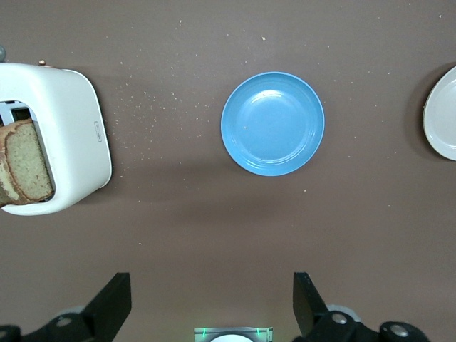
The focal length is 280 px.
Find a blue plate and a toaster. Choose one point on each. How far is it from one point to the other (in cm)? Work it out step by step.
Blue plate: pixel (273, 117), depth ≈ 54.0 cm
Toaster: pixel (54, 96), depth ≈ 39.5 cm
Offset in the image plane ≈ 33.8 cm
Depth offset = 54.0 - 39.5 = 14.5 cm
Straight-line distance = √(offset in the image plane² + depth offset²) = √(33.8² + 14.5²) = 36.8 cm
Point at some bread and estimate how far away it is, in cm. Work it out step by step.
Location: (24, 176)
Opposite edges: (8, 124), (31, 202)
Span in pixels = √((31 - 8)² + (202 - 124)²) = 81 px
Actual span ≈ 10.4 cm
Distance from the camera = focal length × actual span / span in pixels = 280 × 10.4 / 81 = 36.0 cm
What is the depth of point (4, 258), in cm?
62.1
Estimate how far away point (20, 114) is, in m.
0.399
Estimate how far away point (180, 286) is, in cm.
64.6
